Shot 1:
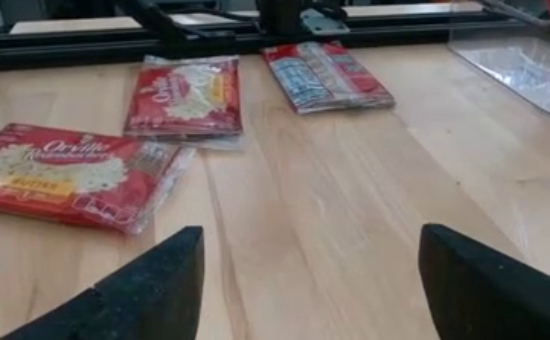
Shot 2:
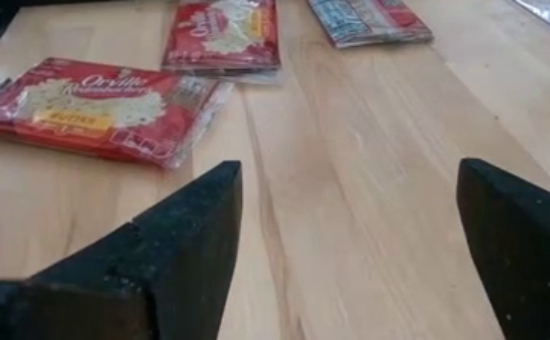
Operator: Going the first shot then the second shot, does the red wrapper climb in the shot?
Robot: yes
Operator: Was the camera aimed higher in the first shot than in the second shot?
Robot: yes
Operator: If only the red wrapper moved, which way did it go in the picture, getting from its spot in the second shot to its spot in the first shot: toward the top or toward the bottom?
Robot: toward the bottom
